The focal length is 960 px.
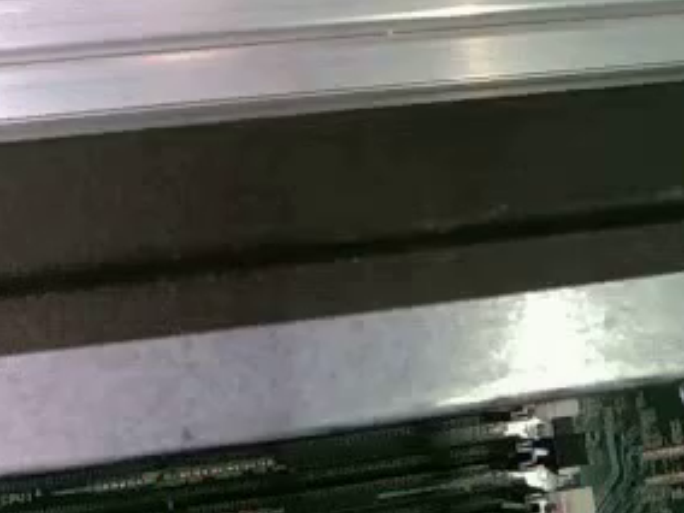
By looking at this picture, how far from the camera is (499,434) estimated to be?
197mm

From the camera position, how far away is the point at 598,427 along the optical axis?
0.698ft

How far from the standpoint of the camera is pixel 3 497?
0.18 m

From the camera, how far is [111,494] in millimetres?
189

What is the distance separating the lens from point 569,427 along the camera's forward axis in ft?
0.64

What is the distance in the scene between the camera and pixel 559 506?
19.0 centimetres
